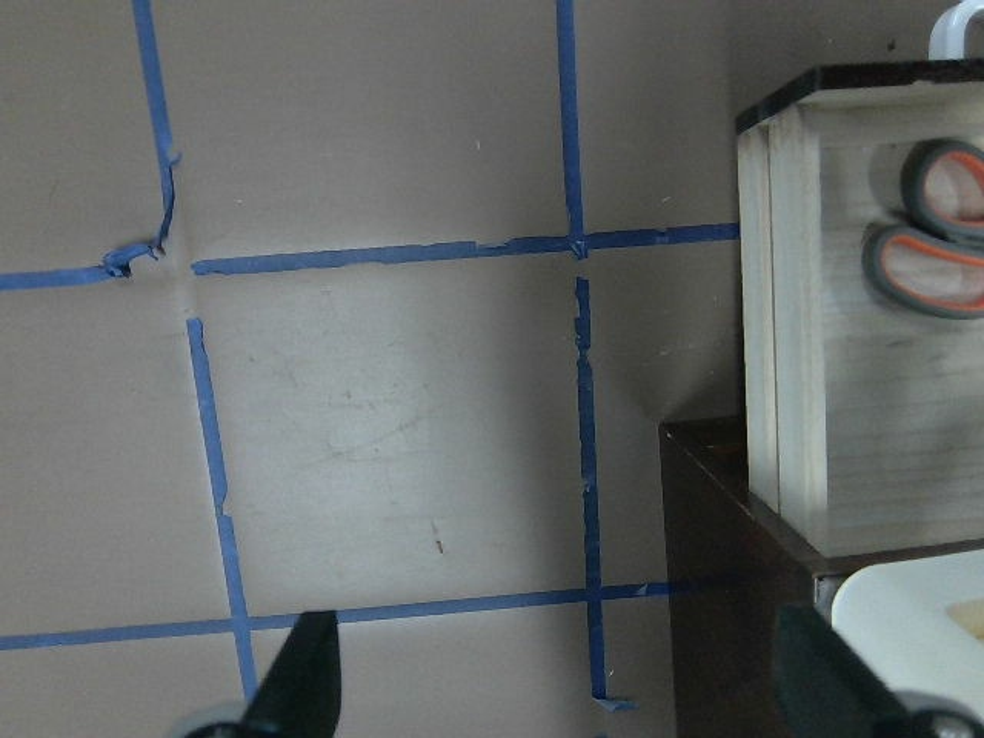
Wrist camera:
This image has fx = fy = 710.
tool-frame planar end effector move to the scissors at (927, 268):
7.5 in to the right, then 3.4 in up
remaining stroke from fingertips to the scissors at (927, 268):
7.5 in
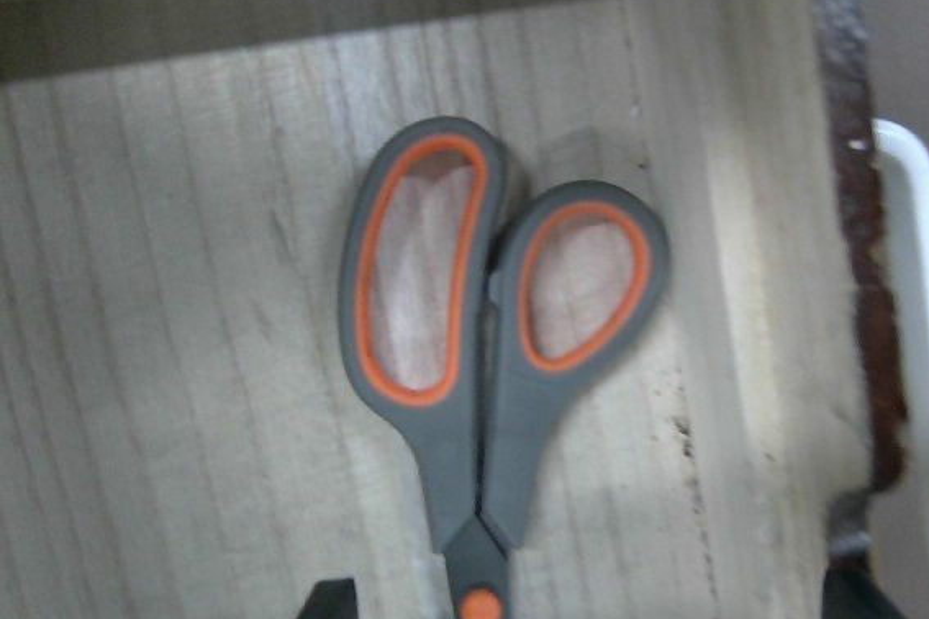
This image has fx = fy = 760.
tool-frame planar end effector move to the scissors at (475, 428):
1.0 in to the left, then 1.1 in up
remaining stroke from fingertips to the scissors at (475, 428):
1.2 in
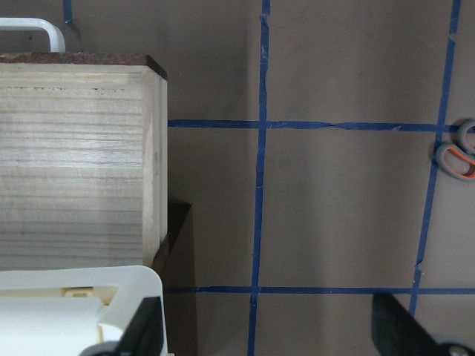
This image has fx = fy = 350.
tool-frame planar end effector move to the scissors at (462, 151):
11.5 in to the right, then 2.3 in up
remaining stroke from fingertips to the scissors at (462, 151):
12.5 in
